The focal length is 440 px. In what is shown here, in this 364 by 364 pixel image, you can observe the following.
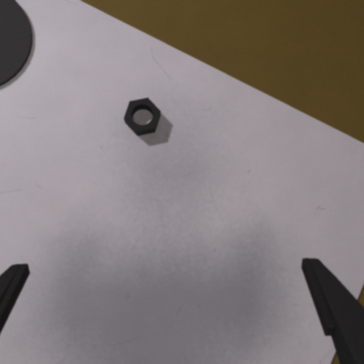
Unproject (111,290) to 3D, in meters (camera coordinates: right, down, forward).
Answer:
(-0.055, 0.083, 0.343)

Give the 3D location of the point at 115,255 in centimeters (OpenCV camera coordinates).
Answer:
(-5.2, 5.7, 34.7)

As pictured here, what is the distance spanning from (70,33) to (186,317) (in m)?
0.249

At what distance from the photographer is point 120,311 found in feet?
1.119

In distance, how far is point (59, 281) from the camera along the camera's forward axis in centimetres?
34.3

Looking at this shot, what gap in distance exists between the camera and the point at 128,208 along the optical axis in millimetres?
353

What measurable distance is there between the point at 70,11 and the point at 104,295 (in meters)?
0.235

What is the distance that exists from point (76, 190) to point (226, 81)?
0.153 metres

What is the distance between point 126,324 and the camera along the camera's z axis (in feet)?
1.115

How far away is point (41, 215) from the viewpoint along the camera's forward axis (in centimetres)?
34.9

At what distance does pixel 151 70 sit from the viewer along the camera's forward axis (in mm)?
370

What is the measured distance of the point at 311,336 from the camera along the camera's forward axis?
34.3 cm

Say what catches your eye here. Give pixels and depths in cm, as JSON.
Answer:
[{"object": "nut", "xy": [139, 106], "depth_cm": 35.6}]

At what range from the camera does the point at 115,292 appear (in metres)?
0.343

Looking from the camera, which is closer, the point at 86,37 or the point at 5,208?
the point at 5,208

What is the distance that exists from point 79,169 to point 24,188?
0.149ft
